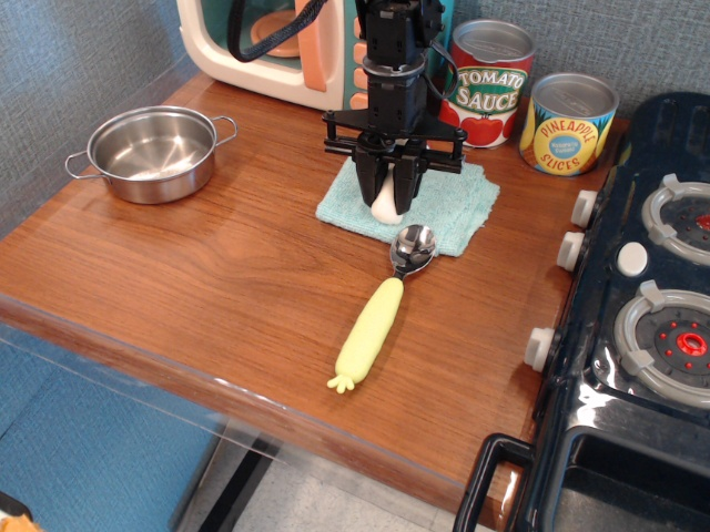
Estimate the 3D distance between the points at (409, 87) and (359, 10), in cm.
5.6
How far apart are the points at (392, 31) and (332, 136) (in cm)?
9.8
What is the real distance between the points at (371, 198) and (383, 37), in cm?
12.2
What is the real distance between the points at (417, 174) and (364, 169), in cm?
3.9
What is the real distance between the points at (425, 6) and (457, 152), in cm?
10.0
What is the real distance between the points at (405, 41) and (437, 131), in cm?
6.8
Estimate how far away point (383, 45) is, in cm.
41.7
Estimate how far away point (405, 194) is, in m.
0.48
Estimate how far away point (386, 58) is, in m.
0.42
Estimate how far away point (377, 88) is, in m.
0.44
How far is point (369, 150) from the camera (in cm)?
47.0
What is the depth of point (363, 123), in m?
0.46
